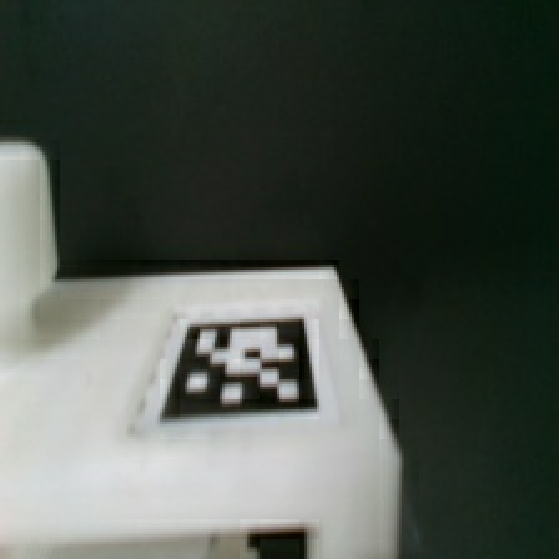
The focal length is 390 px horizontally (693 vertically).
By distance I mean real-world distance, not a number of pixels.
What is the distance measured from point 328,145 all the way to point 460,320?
4.0 centimetres

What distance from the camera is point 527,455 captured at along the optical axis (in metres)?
0.100

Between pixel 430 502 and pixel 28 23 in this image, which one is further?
pixel 430 502

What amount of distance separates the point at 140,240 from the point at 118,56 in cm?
2.2

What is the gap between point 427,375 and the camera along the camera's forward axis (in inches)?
3.75

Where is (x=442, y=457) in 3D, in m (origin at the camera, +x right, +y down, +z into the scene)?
(0.040, 0.026, 0.099)

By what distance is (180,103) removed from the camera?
0.083 m

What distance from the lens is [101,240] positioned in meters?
0.087

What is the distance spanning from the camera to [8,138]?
83 millimetres

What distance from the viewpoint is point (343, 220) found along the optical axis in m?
0.088

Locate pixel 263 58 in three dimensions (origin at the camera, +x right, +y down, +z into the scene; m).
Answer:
(-0.004, -0.025, 0.082)

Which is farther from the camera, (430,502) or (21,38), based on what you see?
(430,502)

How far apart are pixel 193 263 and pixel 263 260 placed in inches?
0.62

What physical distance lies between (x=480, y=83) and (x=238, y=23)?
52 mm

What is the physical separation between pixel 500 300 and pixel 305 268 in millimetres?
46

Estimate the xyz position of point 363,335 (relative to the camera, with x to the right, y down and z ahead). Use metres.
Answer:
(0.019, 0.008, 0.093)

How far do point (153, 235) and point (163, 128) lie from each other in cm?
1.3

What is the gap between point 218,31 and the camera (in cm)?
8.1

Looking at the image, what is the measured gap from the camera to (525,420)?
98mm

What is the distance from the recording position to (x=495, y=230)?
0.297 feet
